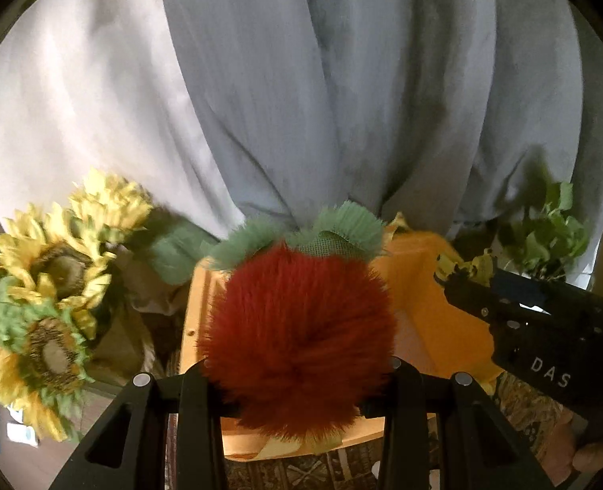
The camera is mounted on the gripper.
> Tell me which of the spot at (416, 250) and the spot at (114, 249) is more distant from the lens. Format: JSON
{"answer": "spot at (416, 250)"}
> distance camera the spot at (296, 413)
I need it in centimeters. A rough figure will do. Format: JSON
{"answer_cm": 6}
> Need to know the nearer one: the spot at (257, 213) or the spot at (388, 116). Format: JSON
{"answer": "spot at (388, 116)"}
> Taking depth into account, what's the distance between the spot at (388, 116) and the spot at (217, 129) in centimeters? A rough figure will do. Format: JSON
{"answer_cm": 19}
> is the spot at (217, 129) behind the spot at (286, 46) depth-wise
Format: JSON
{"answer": true}
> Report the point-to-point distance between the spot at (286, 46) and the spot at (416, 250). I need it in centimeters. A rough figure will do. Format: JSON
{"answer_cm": 26}
